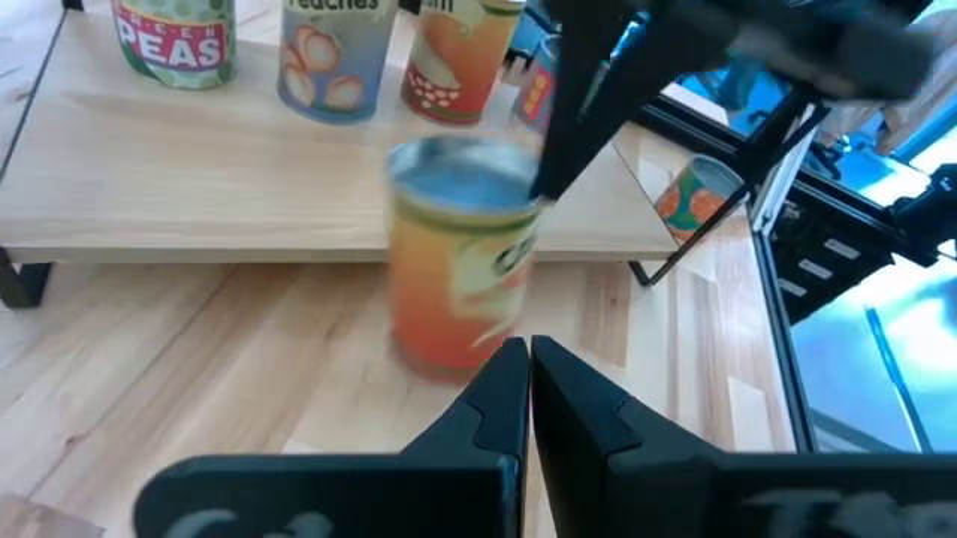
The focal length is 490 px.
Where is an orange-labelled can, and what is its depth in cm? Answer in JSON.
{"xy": [459, 256], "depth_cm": 19.2}
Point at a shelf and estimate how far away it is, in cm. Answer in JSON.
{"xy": [225, 178], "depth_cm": 26.6}
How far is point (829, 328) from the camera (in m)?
2.10
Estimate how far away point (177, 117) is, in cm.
28.1
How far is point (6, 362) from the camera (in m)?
0.21
